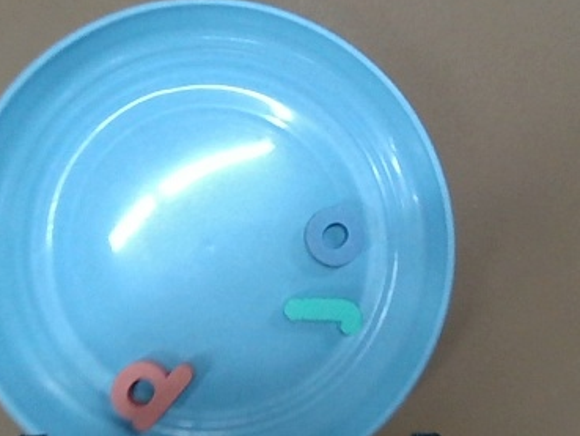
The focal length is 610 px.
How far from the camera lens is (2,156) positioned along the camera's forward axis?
9.41 inches

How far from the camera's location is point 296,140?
26.0cm

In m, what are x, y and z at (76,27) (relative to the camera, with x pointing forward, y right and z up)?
(0.260, -0.093, 0.082)

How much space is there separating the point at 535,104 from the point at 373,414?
0.506 ft

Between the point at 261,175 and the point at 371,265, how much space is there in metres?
0.06

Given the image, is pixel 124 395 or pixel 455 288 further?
pixel 455 288

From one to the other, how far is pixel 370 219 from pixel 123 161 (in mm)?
107

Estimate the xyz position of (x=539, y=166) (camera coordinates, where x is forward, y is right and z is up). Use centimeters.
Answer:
(27.6, 11.2, 2.3)

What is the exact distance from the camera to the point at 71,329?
248mm

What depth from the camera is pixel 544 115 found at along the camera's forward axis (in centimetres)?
27.7

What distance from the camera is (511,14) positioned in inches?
10.92

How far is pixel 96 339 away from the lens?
0.25 meters

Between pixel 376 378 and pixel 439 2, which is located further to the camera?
pixel 439 2

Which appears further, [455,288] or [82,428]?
[455,288]

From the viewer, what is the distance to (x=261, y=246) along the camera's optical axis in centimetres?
25.8

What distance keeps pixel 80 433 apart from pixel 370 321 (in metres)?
0.13

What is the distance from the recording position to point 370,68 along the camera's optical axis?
0.24m

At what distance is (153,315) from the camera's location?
0.829ft

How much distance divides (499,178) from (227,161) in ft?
0.40

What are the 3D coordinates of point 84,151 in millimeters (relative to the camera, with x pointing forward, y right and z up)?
(251, -86, 28)

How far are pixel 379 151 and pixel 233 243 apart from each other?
7.2 cm
